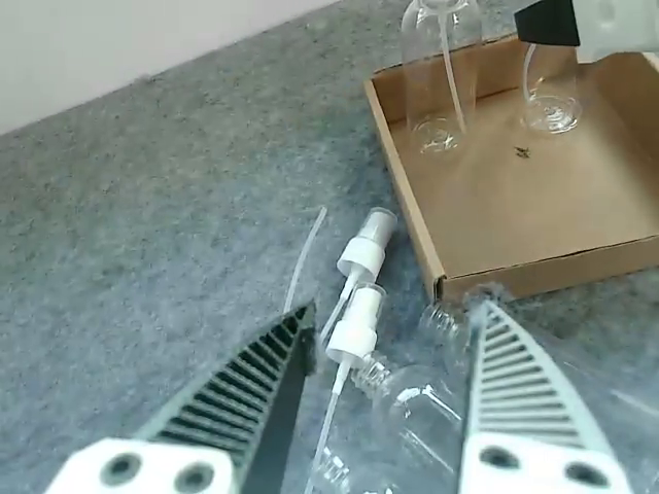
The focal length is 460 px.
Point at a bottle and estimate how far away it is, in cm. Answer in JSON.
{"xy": [438, 26], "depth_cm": 22.9}
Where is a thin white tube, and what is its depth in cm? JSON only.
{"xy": [323, 210], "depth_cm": 29.5}
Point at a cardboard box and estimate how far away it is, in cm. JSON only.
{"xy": [559, 218], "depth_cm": 25.6}
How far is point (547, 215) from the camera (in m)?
0.259
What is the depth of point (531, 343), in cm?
10.4
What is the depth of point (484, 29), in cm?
35.4
